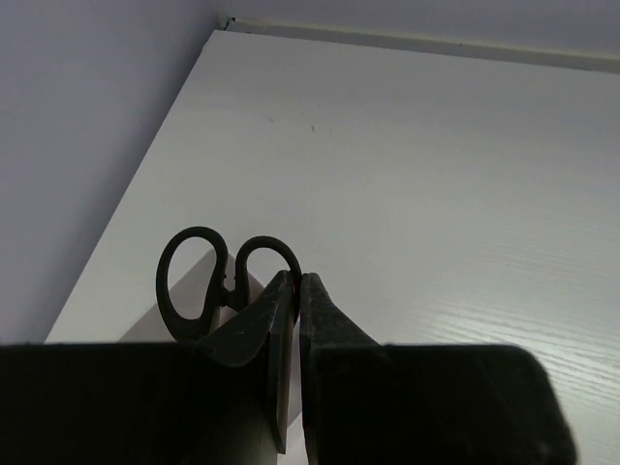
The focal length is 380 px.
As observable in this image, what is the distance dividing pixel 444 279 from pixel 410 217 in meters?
0.07

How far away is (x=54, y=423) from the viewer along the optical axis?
30 mm

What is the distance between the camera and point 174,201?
397 millimetres

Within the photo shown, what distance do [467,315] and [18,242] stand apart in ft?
1.30

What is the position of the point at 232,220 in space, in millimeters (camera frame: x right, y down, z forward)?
(-81, -18, 380)

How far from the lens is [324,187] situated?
382 mm

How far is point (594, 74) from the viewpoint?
403mm

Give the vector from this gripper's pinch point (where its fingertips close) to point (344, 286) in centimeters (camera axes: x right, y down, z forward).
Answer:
(3.4, 2.7, 18.9)

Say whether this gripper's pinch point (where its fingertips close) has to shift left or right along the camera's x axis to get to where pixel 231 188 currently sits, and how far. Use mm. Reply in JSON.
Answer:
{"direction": "left", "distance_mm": 79}

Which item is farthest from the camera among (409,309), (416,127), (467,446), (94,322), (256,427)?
(416,127)

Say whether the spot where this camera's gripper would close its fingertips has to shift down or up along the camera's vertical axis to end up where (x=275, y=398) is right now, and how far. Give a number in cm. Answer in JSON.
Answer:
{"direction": "down", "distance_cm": 1.9}

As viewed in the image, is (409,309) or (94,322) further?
(94,322)

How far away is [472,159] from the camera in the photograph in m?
0.38

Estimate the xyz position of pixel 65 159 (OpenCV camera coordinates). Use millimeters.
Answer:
(-236, -75, 359)

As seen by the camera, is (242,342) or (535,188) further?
(535,188)

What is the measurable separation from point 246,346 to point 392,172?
0.33 metres

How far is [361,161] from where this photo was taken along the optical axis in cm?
39.0

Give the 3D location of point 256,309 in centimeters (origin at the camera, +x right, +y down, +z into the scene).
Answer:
(-1.5, 1.9, 10.2)

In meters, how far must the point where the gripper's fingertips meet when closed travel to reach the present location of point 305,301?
0.04

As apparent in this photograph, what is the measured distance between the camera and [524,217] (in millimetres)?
344

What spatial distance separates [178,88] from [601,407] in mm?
540

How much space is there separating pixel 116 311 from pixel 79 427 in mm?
369

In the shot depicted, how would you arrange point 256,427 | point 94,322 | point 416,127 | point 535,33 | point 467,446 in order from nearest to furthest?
point 467,446 < point 256,427 < point 94,322 < point 416,127 < point 535,33

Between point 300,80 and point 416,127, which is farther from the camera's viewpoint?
point 300,80

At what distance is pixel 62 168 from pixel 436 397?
418 millimetres

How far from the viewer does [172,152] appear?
1.390 feet

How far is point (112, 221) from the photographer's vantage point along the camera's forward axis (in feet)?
1.29
